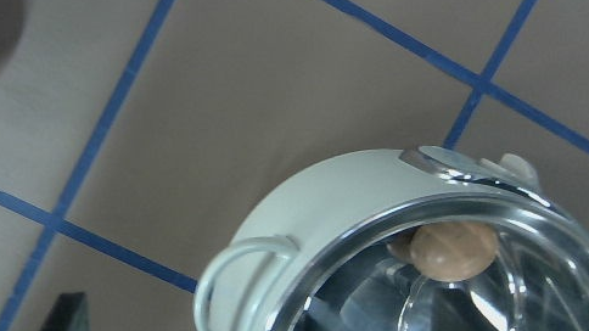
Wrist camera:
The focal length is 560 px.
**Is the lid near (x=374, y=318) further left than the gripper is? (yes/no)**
no

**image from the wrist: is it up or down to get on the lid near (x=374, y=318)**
down

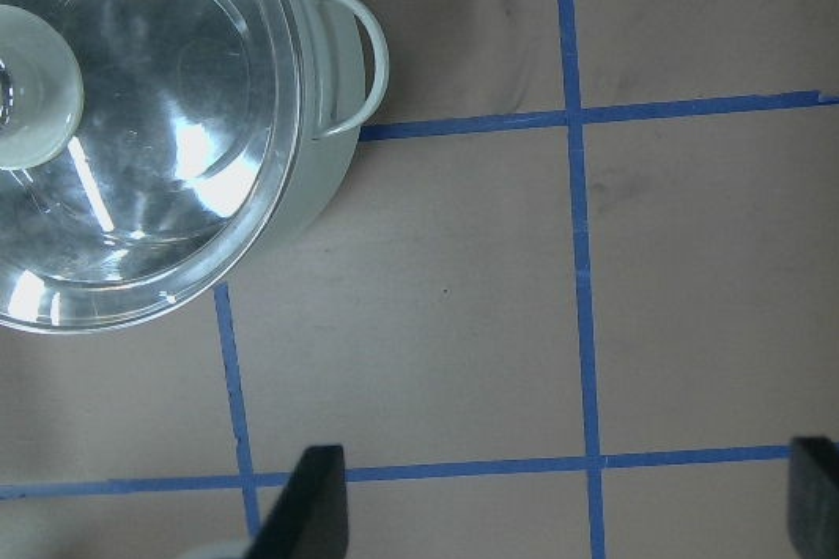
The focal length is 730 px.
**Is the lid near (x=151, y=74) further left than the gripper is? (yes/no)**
yes

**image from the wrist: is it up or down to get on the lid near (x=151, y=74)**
up

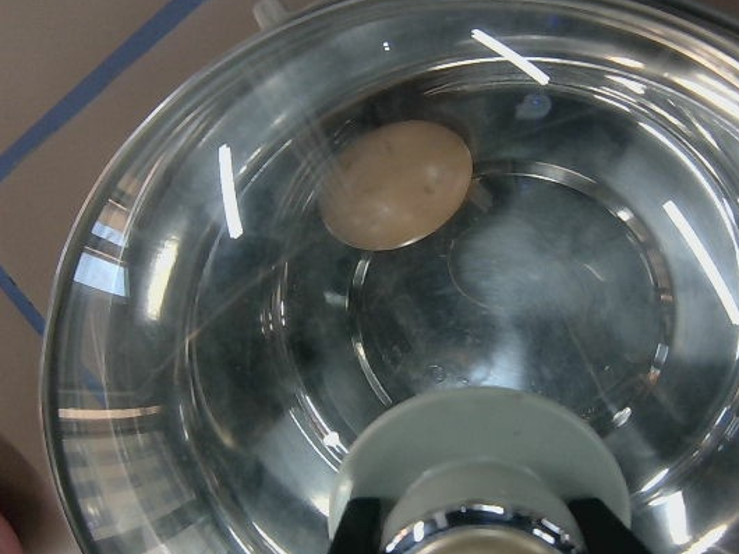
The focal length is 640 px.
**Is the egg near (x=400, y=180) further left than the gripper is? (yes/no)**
yes

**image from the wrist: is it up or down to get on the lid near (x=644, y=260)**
up

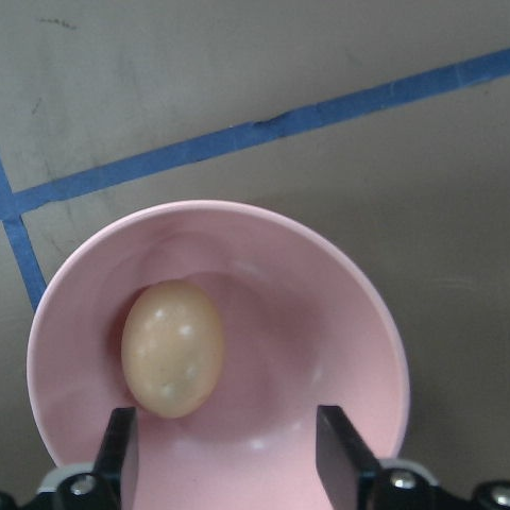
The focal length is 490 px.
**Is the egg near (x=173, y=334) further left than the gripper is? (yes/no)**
yes

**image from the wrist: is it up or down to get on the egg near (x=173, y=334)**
up

